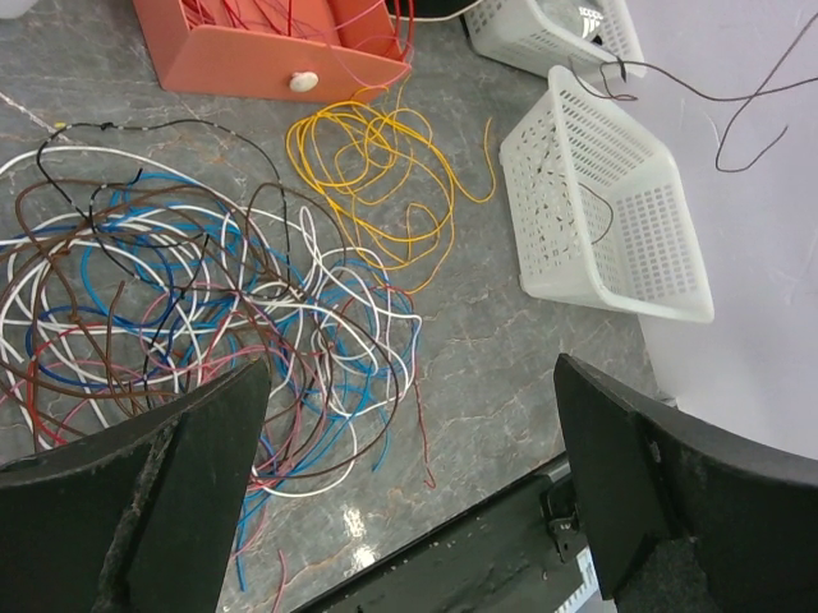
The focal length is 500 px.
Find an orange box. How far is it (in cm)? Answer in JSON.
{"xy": [223, 60], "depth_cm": 31.7}
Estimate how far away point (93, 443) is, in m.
0.085
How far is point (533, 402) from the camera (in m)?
0.523
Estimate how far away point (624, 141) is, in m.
0.669
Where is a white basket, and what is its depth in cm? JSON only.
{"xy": [560, 185], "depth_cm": 49.5}
